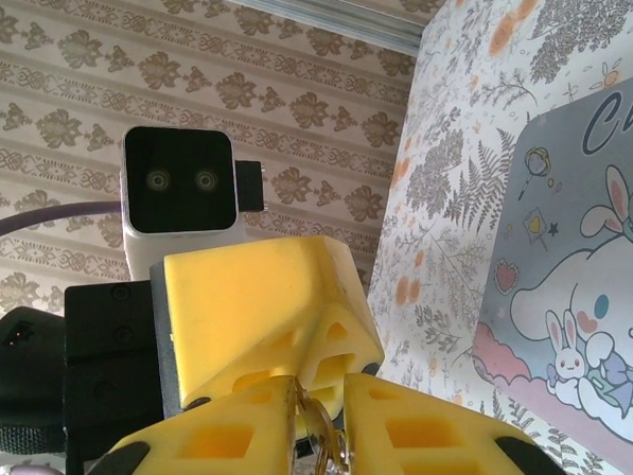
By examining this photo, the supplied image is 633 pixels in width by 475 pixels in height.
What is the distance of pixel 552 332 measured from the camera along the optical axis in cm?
15.8

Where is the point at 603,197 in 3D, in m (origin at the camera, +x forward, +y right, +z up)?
(0.147, 0.103, 0.014)

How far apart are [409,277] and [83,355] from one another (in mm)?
428

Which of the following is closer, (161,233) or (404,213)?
(161,233)

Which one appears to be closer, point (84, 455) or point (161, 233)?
point (84, 455)

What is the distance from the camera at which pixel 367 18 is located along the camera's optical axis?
742mm

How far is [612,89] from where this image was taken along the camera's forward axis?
0.15 meters

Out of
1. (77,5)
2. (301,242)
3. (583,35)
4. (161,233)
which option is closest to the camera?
(301,242)

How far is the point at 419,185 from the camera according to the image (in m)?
0.55

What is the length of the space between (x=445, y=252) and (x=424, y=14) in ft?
1.64

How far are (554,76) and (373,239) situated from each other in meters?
0.47

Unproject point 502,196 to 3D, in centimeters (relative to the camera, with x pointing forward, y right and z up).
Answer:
(34.9, 15.7, 3.5)

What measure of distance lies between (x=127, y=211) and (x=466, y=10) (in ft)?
1.75

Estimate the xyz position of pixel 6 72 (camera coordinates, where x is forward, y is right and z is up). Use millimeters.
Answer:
(690, -525, 280)

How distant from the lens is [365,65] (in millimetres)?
769

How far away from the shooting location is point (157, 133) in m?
0.16

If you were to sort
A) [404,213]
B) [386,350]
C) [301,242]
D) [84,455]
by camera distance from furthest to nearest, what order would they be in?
[404,213], [386,350], [84,455], [301,242]

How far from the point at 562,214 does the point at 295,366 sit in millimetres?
136

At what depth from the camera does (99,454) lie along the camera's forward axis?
0.413ft

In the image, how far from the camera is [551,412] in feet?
0.49

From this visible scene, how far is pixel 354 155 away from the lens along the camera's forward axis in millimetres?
764

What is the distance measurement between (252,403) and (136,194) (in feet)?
0.34

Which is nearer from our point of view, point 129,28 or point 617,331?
point 617,331
